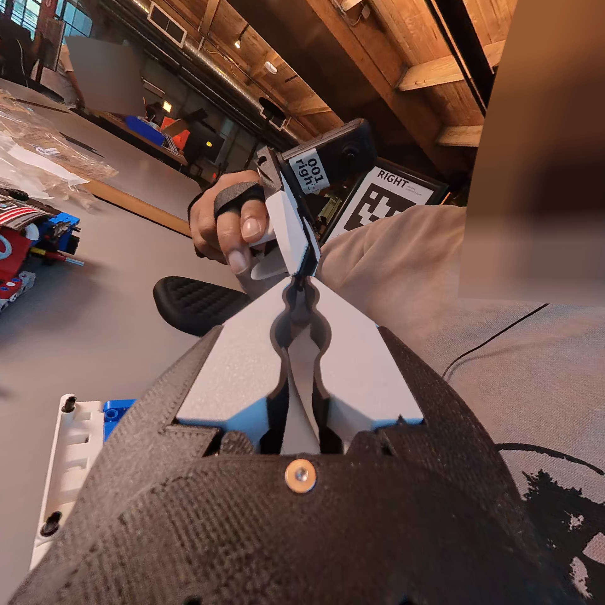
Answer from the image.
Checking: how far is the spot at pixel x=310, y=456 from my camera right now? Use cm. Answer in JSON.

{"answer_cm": 5.3}

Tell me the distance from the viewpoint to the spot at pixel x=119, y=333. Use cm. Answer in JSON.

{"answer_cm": 25.1}

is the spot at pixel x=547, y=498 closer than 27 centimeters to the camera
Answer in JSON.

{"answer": true}

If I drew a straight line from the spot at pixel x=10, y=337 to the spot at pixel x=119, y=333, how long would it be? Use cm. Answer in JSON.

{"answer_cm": 7.2}

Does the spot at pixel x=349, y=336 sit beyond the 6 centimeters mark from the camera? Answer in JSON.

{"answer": true}

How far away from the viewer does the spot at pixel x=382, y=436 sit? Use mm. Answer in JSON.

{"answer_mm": 61}

